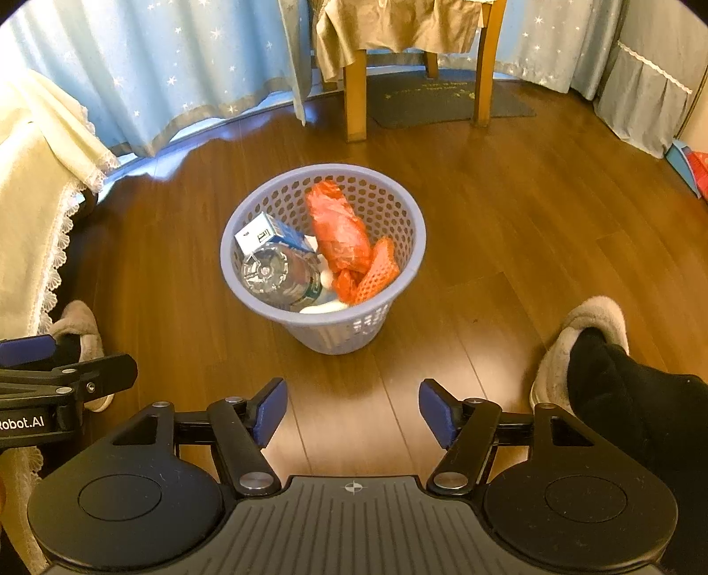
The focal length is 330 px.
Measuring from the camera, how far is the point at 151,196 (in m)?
0.752

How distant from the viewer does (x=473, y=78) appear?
3.157 ft

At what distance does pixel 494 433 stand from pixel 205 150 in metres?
1.016

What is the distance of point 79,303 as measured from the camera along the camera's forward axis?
54.4 cm

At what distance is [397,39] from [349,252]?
0.484 meters

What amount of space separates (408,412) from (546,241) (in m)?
0.461

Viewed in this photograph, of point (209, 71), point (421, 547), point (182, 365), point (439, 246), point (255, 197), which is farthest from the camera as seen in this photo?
point (209, 71)

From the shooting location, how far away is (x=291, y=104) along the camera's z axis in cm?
90.5

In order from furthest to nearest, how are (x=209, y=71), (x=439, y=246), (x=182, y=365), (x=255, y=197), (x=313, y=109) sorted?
(x=313, y=109) → (x=209, y=71) → (x=439, y=246) → (x=182, y=365) → (x=255, y=197)

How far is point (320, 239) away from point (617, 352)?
0.399 meters

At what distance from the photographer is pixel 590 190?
2.224ft

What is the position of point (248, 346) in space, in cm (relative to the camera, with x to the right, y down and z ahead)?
(-17.5, 6.6, 53.7)

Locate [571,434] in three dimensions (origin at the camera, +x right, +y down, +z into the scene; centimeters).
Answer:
(5.7, 3.3, 6.7)

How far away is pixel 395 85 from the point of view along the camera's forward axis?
36.51 inches

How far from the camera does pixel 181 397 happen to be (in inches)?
19.61

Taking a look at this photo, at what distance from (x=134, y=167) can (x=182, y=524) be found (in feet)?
3.836

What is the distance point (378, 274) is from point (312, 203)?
5.17 inches

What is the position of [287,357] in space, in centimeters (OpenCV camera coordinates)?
(-10.5, 8.0, 52.4)

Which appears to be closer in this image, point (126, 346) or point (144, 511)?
point (144, 511)

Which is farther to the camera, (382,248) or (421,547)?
(382,248)

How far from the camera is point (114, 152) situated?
30.99 inches

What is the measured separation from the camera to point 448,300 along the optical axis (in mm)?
555
